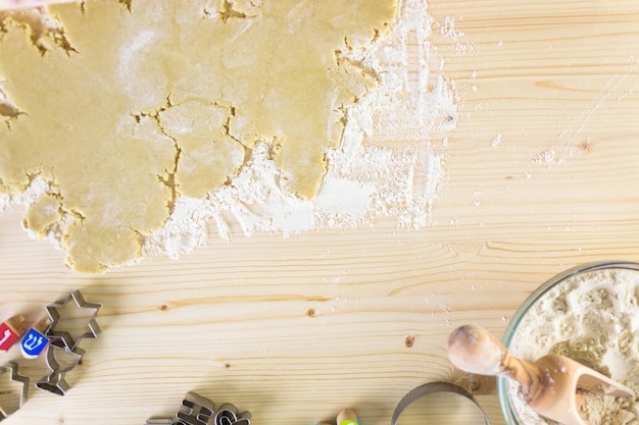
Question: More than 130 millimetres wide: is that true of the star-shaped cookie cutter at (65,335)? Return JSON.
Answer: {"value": false}

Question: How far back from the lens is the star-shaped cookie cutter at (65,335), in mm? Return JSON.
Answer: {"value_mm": 860}

